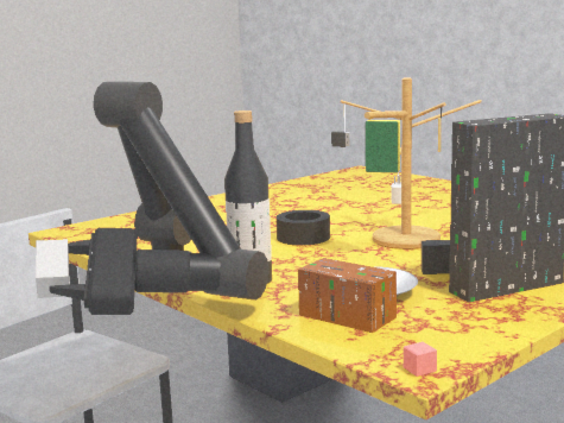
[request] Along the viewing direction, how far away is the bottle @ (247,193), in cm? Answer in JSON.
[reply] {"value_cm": 132.1}
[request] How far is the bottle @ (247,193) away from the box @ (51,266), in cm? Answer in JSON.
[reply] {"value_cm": 34.4}
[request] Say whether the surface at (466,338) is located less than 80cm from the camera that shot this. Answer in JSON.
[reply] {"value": false}
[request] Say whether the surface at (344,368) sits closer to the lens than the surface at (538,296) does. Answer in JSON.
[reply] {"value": true}
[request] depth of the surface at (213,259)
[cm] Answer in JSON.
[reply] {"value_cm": 119.3}
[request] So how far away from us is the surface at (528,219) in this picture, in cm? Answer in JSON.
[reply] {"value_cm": 125.4}
